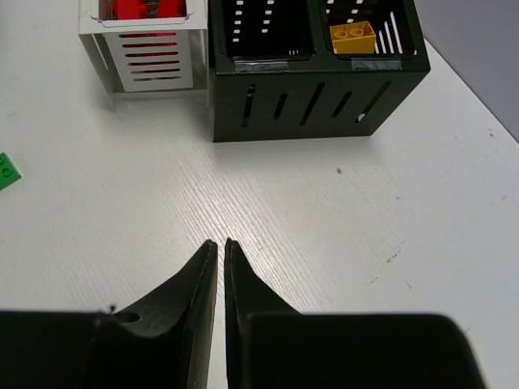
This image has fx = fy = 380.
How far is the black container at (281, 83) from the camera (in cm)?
33.6
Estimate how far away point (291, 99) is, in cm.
35.4
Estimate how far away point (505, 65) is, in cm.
43.2
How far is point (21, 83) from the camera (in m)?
0.435
